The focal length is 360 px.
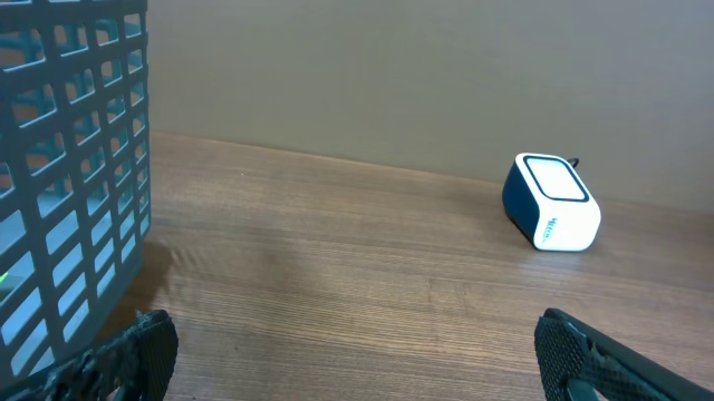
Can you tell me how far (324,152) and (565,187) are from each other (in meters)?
0.37

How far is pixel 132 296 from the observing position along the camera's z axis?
12.17 inches

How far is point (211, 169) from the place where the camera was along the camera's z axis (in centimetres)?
52.8

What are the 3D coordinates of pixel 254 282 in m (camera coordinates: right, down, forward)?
(-0.098, 0.077, 0.346)

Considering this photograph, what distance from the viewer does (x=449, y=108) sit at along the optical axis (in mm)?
579

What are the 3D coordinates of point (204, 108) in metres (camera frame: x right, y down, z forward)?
(-0.255, -0.155, 0.600)

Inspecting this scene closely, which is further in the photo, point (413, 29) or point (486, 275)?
point (413, 29)

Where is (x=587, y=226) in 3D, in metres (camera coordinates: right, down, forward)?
(0.289, 0.031, 0.452)

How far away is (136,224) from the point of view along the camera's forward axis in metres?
0.29

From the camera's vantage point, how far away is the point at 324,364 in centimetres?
28.0

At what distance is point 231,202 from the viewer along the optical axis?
462mm

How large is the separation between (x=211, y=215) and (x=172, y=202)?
2.22 inches

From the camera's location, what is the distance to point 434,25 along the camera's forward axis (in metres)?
0.52

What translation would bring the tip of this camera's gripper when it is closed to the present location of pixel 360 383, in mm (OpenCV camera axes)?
(3, 103, 176)

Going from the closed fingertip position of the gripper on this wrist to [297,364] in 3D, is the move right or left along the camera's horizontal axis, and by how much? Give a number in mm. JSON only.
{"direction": "left", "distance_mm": 45}

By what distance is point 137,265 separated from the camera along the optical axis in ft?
1.06

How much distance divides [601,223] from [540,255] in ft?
0.60

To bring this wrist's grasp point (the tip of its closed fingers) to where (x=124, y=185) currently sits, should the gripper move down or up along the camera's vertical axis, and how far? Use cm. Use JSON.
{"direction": "up", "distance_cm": 4.5}

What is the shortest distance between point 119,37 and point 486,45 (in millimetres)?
473

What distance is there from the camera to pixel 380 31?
0.53 metres

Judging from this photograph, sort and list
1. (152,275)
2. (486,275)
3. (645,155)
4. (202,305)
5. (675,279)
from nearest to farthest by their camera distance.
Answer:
1. (202,305)
2. (152,275)
3. (486,275)
4. (675,279)
5. (645,155)

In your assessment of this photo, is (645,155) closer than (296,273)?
No

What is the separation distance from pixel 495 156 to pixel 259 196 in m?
0.40

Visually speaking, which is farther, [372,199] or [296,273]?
[372,199]

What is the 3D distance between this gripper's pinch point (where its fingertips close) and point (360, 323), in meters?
0.24

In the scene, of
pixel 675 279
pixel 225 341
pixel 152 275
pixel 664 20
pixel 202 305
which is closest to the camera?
pixel 225 341

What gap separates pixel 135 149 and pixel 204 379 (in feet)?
0.57
